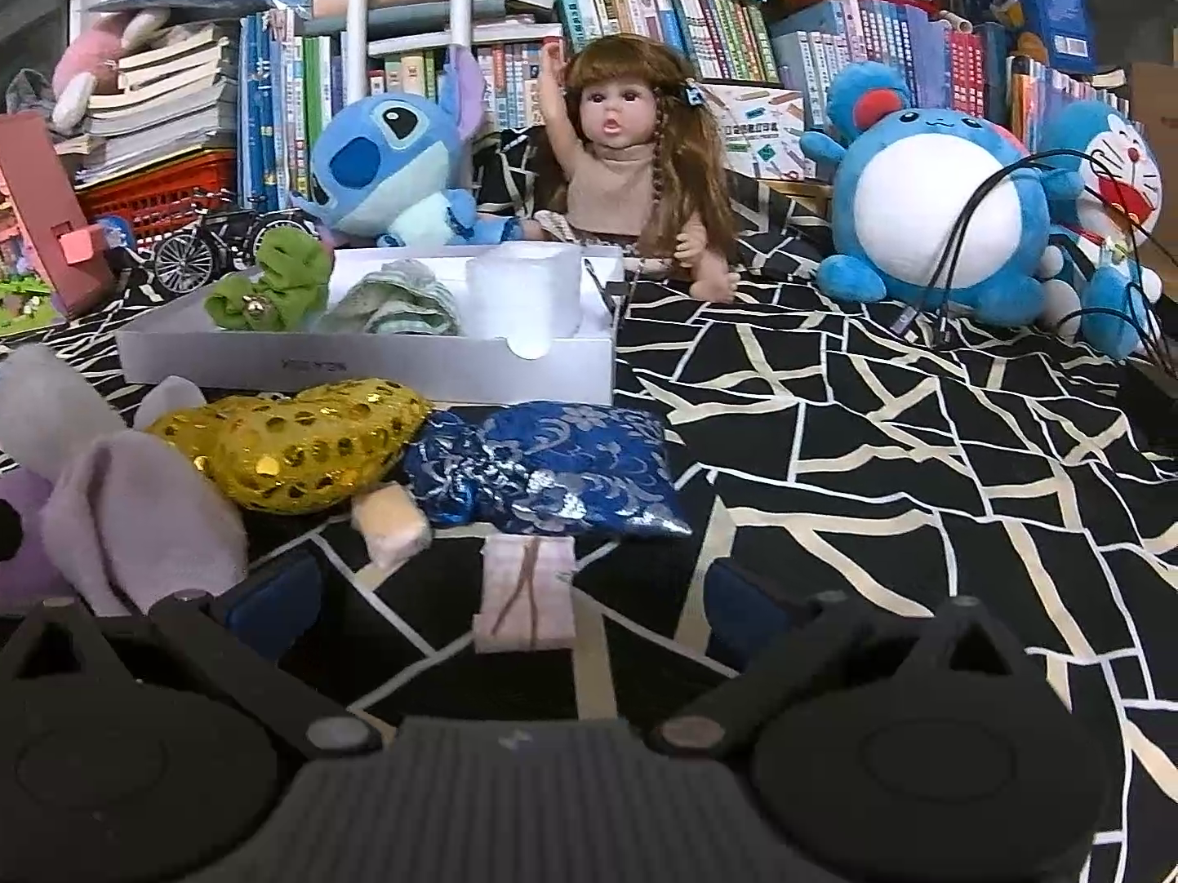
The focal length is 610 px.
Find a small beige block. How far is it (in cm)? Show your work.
Location: (389, 533)
Opposite edges: (364, 540), (421, 511)
Apparent span = √((421 - 364)² + (540 - 511)²) = 64 px
True span ≈ 2.1 cm
Depth = focal length × true span / apparent span = 610 × 2.1 / 64 = 20.0 cm
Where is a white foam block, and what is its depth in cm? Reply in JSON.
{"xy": [520, 292], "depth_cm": 31.0}
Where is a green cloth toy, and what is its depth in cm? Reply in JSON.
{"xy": [277, 283], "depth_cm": 31.8}
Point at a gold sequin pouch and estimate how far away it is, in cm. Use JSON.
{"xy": [297, 442], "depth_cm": 16.5}
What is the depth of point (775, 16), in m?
0.564
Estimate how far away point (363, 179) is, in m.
0.468
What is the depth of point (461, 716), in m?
0.134
